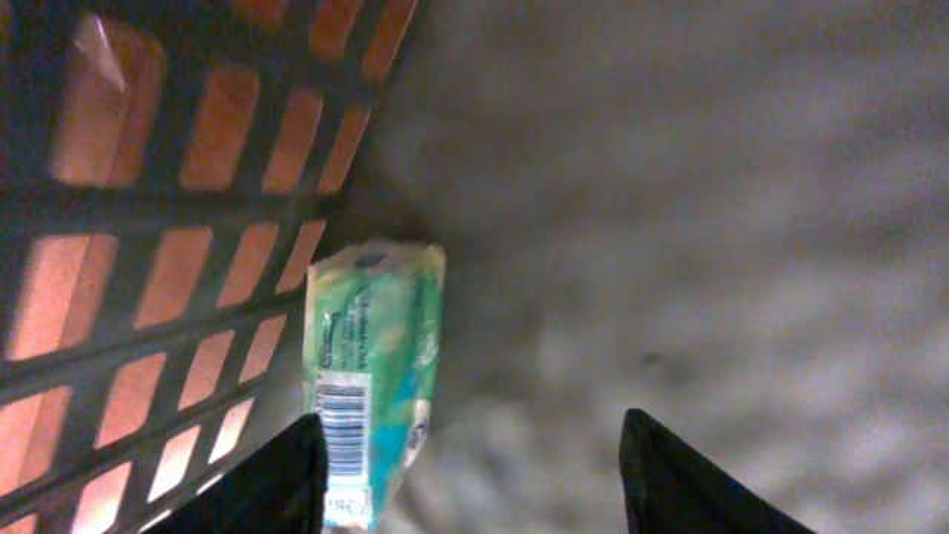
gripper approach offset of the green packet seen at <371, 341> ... 32 millimetres.
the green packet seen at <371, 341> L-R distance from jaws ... 26 millimetres to the left.
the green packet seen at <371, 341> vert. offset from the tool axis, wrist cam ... 1 millimetre up.
